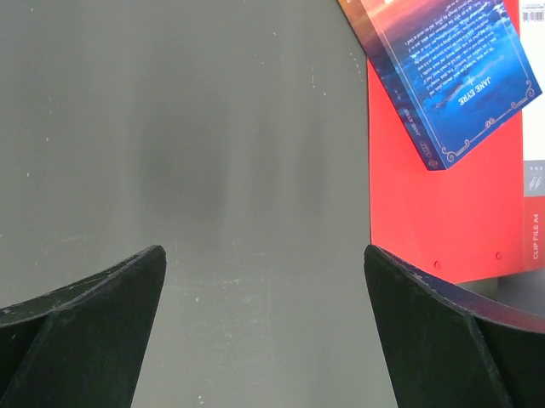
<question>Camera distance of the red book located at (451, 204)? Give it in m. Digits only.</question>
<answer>0.35</answer>
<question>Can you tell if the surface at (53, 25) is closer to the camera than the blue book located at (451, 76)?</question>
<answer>Yes</answer>
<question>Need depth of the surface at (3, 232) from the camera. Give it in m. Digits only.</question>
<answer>0.23</answer>
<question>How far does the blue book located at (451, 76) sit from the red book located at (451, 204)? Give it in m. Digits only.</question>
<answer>0.13</answer>
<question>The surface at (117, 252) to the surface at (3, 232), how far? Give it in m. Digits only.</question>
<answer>0.07</answer>
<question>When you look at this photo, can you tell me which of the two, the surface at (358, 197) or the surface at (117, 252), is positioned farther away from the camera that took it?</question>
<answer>surface at (358, 197)</answer>
